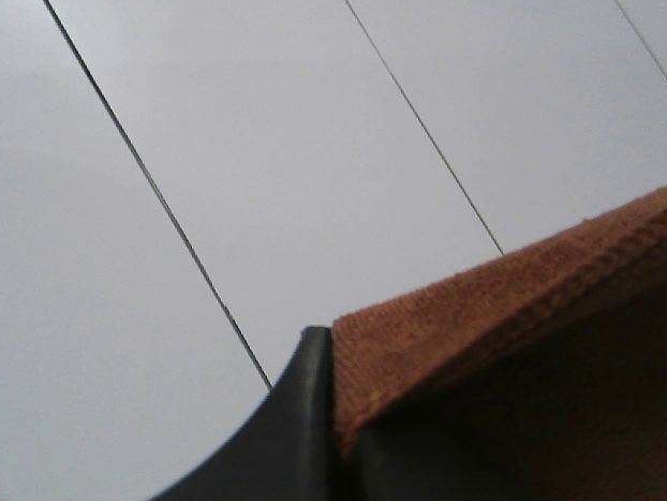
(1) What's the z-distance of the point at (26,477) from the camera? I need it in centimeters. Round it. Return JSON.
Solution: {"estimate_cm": 47}
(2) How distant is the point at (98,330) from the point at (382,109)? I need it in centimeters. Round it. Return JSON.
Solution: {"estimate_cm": 37}
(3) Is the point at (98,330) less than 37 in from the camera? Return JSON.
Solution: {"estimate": true}
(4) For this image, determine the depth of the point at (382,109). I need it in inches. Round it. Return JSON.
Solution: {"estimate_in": 23}
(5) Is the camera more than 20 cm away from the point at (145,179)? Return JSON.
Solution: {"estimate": true}
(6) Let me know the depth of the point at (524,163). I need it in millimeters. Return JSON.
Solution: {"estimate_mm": 638}
